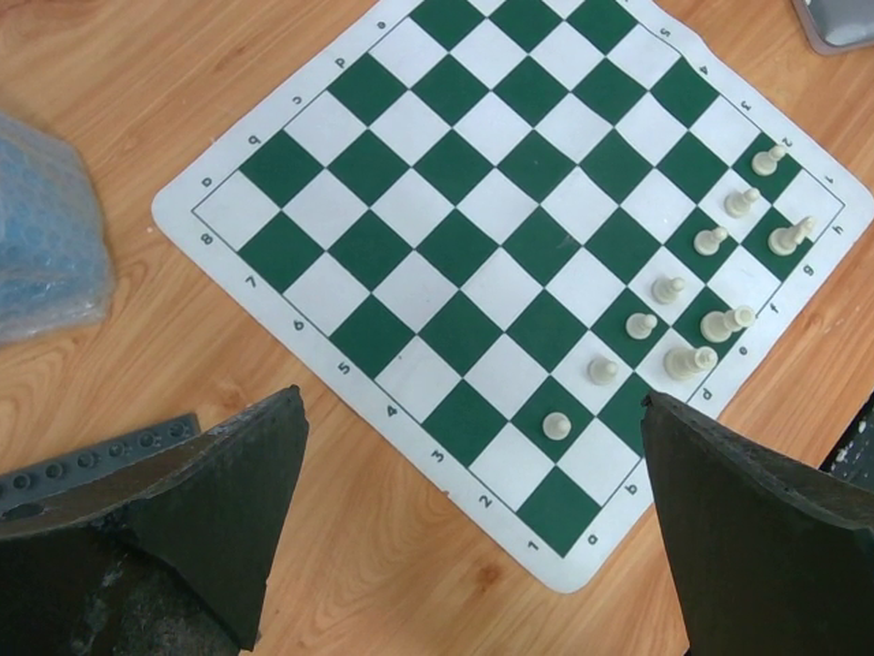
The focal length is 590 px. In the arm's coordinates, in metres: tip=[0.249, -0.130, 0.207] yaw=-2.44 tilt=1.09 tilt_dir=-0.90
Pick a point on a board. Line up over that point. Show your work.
Board: at (445, 205)
Going straight down, the gripper lands at: (453, 431)
Offset right in the picture ≈ -0.008 m
Offset up in the picture ≈ 0.136 m
Picture right, in the arm's axes = (cos(yaw), sin(yaw)) = (cos(-2.44), sin(-2.44)) = (-0.764, -0.645)
Picture up, in the arm's axes = (-sin(yaw), cos(yaw)) = (0.645, -0.764)
Move = offset right × picture right + offset up × picture up = -0.008 × (-0.764, -0.645) + 0.136 × (0.645, -0.764) = (0.094, -0.099) m
New position = tip + move = (0.249, -0.130) + (0.094, -0.099) = (0.343, -0.229) m
Distance to move = √(0.094² + (-0.099)²) = 0.137 m
Lined up before the move (within 0.02 m)? 0.137 ≥ 0.02, so no
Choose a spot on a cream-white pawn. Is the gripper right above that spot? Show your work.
Cream-white pawn: at (687, 361)
Going straight down, the gripper lands at: (453, 431)
Offset right in the picture ≈ 0.139 m
Offset up in the picture ≈ 0.042 m
Picture right, in the arm's axes = (cos(yaw), sin(yaw)) = (cos(-2.44), sin(-2.44)) = (-0.764, -0.645)
Picture up, in the arm's axes = (-sin(yaw), cos(yaw)) = (0.645, -0.764)
Move = offset right × picture right + offset up × picture up = 0.139 × (-0.764, -0.645) + 0.042 × (0.645, -0.764) = (-0.079, -0.122) m
New position = tip + move = (0.249, -0.130) + (-0.079, -0.122) = (0.170, -0.252) m
Distance to move = √((-0.079)² + (-0.122)²) = 0.145 m
Lined up (within 0.02 m)? 0.145 ≥ 0.02, so no
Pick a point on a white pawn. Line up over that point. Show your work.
White pawn: at (784, 242)
Going straight down, the gripper lands at: (453, 431)
Offset right in the picture ≈ 0.209 m
Offset up in the picture ≈ 0.120 m
Picture right, in the arm's axes = (cos(yaw), sin(yaw)) = (cos(-2.44), sin(-2.44)) = (-0.764, -0.645)
Picture up, in the arm's axes = (-sin(yaw), cos(yaw)) = (0.645, -0.764)
Move = offset right × picture right + offset up × picture up = 0.209 × (-0.764, -0.645) + 0.120 × (0.645, -0.764) = (-0.082, -0.226) m
New position = tip + move = (0.249, -0.130) + (-0.082, -0.226) = (0.167, -0.356) m
Distance to move = √((-0.082)² + (-0.226)²) = 0.240 m
Lined up before the move (within 0.02 m)? 0.240 ≥ 0.02, so no
